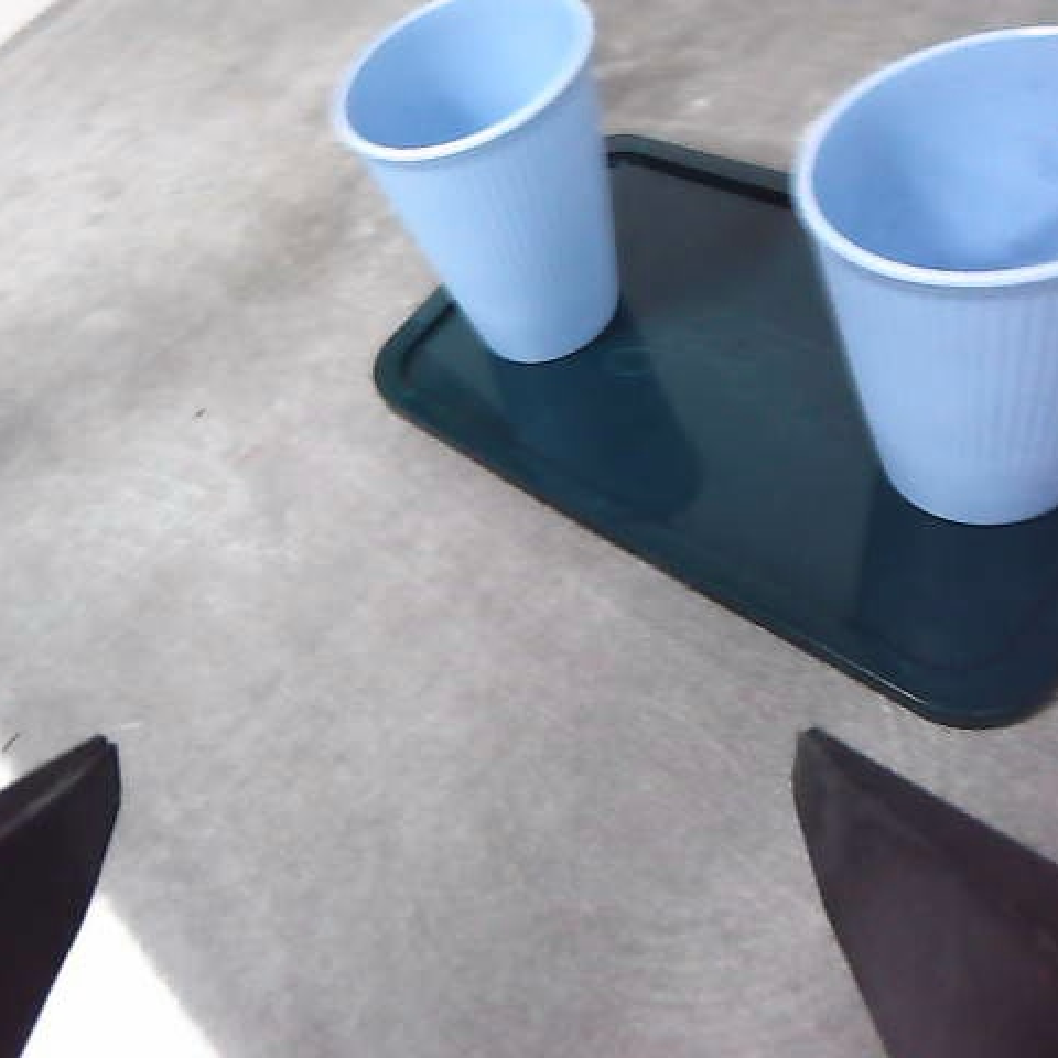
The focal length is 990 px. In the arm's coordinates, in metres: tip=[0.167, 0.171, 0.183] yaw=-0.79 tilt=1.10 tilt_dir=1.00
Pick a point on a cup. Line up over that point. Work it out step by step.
Cup: pixel (470, 109)
Going straight down, the gripper lands at: (716, 1047)
Error right in the picture ≈ -0.021 m
Error up in the picture ≈ 0.284 m
Picture right, in the arm's axes = (cos(yaw), sin(yaw)) = (cos(-0.79), sin(-0.79)) = (0.704, -0.710)
Picture up, in the arm's axes = (-sin(yaw), cos(yaw)) = (0.710, 0.704)
Move = error right × picture right + error up × picture up = -0.021 × (0.704, -0.710) + 0.284 × (0.710, 0.704) = (0.187, 0.215) m
New position = tip + move = (0.167, 0.171) + (0.187, 0.215) = (0.354, 0.386) m
Length of the move = √(0.187² + 0.215²) = 0.285 m
Lined up to begin with (within 0.02 m)? 0.285 ≥ 0.02, so no
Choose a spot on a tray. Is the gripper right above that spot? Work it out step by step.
Tray: pixel (699, 435)
Going straight down, the gripper lands at: (716, 1047)
Error right in the picture ≈ 0.028 m
Error up in the picture ≈ 0.183 m
Picture right, in the arm's axes = (cos(yaw), sin(yaw)) = (cos(-0.79), sin(-0.79)) = (0.704, -0.710)
Picture up, in the arm's axes = (-sin(yaw), cos(yaw)) = (0.710, 0.704)
Move = error right × picture right + error up × picture up = 0.028 × (0.704, -0.710) + 0.183 × (0.710, 0.704) = (0.150, 0.109) m
New position = tip + move = (0.167, 0.171) + (0.150, 0.109) = (0.317, 0.280) m
Length of the move = √(0.150² + 0.109²) = 0.185 m
Lined up (within 0.02 m)? 0.185 ≥ 0.02, so no
